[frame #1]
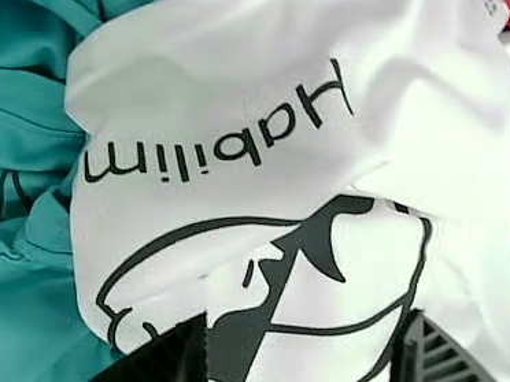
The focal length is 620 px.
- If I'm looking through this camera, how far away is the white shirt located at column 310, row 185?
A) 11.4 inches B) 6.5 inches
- B
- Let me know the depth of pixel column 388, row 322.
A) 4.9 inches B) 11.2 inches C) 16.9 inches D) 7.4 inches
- D
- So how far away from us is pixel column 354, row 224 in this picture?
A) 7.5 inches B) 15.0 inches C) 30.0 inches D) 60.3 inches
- A
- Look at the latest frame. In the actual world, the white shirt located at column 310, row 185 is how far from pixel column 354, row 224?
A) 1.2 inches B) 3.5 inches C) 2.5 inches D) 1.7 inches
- A
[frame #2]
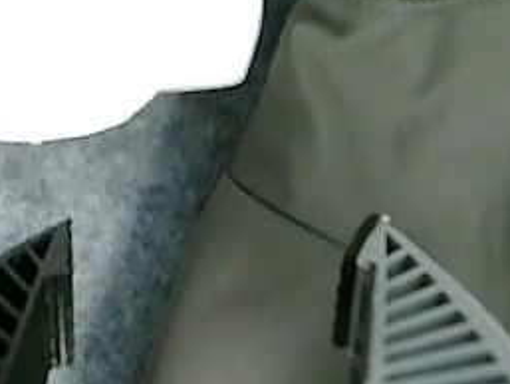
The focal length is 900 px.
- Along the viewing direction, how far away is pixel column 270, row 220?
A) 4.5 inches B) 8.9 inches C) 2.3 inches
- B
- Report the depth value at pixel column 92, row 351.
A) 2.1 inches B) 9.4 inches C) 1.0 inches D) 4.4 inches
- B
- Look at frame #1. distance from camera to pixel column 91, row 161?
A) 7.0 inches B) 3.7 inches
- A
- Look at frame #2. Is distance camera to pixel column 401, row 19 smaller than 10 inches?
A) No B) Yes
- B
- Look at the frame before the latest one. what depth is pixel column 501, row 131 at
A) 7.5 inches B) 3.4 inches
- A
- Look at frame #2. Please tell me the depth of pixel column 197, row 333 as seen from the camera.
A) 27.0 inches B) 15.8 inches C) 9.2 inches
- C
